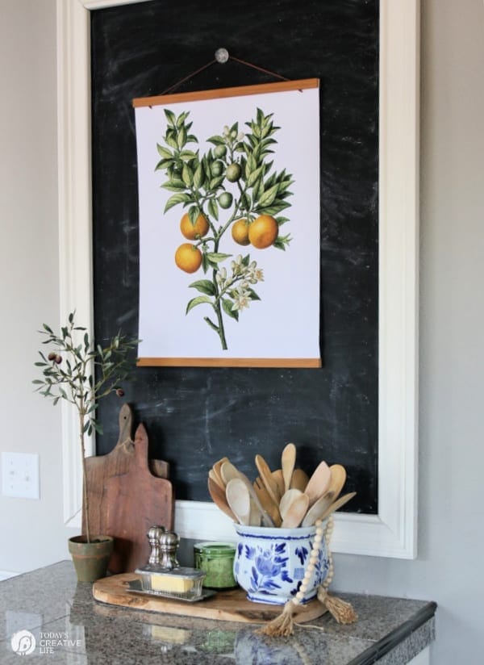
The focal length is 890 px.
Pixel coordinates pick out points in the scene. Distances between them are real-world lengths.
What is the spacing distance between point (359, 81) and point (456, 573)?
91 centimetres

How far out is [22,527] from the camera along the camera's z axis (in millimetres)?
1999

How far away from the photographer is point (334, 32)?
167cm

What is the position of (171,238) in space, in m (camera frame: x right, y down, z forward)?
(-0.14, -0.19, 1.81)

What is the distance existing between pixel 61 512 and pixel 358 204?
93 cm

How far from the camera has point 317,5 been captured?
168 cm

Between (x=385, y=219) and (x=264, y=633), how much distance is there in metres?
0.74

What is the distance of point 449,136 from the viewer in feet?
5.24

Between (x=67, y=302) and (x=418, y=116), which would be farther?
(x=67, y=302)

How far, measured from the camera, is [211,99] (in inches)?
69.5

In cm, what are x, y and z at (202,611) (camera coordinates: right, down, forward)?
(-7, 47, 150)

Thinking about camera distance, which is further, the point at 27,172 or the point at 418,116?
the point at 27,172

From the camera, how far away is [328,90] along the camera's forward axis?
5.50 feet

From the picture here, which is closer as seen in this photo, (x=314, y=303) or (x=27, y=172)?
(x=314, y=303)

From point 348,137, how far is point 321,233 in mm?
184

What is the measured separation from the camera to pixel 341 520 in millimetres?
1635

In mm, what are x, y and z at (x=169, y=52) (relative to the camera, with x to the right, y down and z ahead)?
(-147, -572, 1821)

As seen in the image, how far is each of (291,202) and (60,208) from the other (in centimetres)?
53

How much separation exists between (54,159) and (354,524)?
1016mm

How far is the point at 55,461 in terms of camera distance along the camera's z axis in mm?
1961

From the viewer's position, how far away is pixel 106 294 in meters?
1.88
